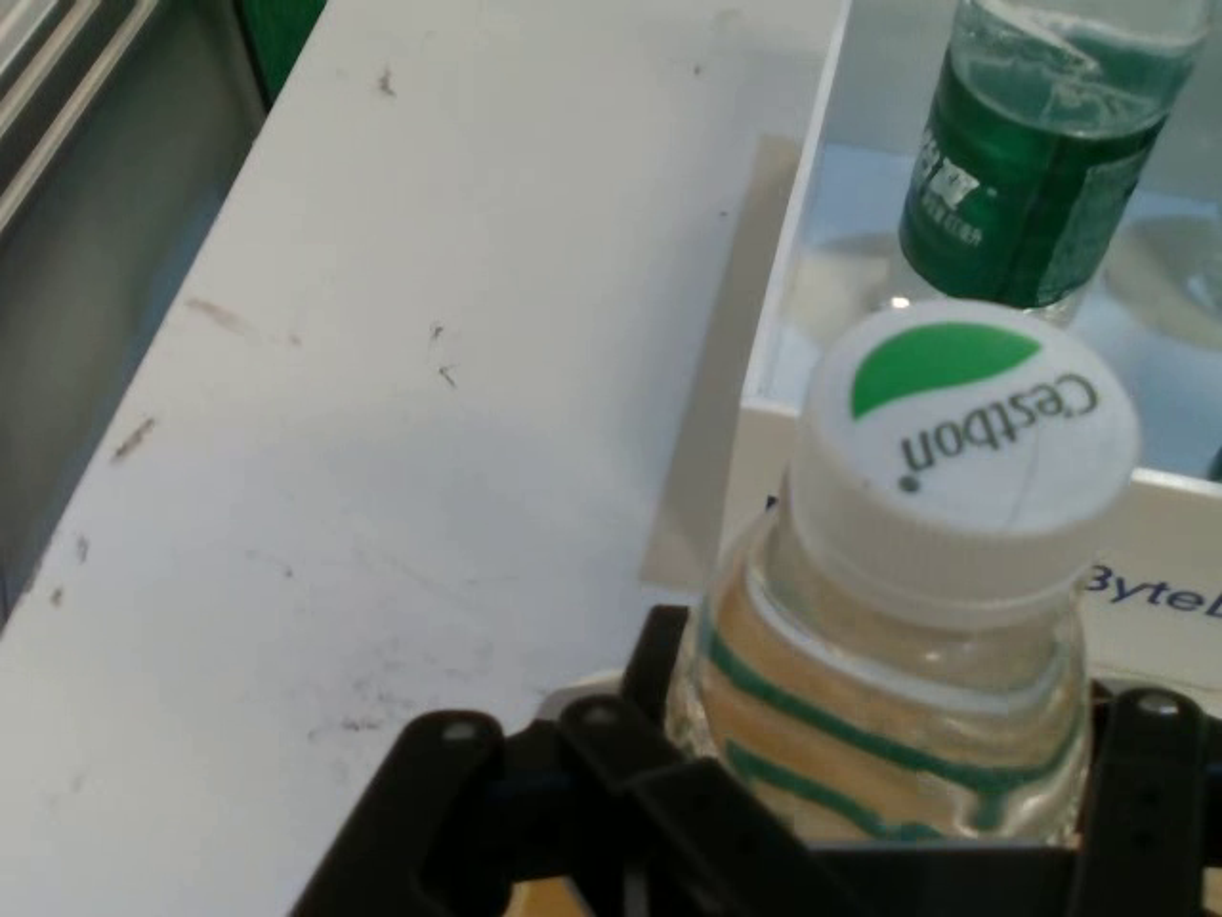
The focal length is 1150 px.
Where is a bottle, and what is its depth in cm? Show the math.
Position in the image: (1054, 96)
Endpoints: (931, 118), (1139, 175)
Size in pixels = √((1139 - 931)² + (175 - 118)²) = 216 px
Real size ≈ 5.9 cm
Depth = focal length × real size / size in pixels = 1150 × 5.9 / 216 = 31.4 cm
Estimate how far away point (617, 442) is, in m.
0.37
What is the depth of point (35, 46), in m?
0.49
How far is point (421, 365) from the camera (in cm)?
38.9
